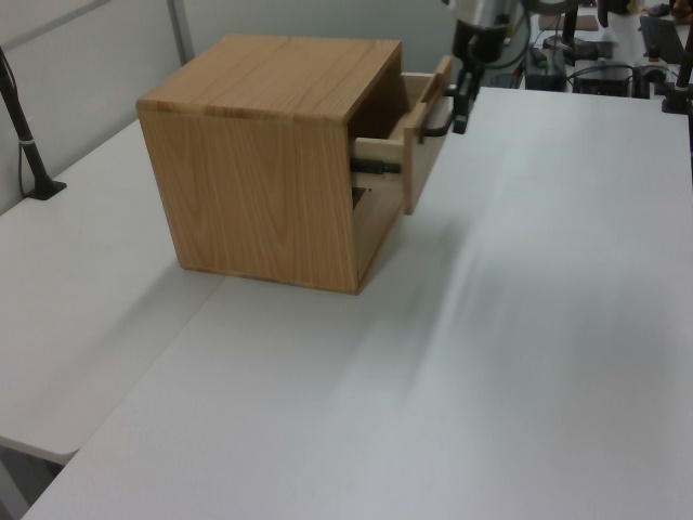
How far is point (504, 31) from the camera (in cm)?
96.2
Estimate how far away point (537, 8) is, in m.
0.83
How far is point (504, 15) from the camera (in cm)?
92.8
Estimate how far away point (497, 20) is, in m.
0.93
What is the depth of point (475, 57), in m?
0.97
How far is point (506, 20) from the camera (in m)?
0.93
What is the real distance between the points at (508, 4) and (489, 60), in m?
0.08
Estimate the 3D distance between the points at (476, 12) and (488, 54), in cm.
6.8
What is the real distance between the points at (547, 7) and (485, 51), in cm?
15.2
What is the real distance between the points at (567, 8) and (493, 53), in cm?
16.4
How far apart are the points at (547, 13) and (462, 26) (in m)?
0.15
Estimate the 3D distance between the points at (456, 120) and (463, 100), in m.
0.07
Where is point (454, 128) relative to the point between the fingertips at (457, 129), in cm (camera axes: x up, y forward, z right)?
-0.1, -1.2, -0.7
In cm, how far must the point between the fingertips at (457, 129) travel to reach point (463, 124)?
1.9
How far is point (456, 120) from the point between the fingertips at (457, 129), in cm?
2.5
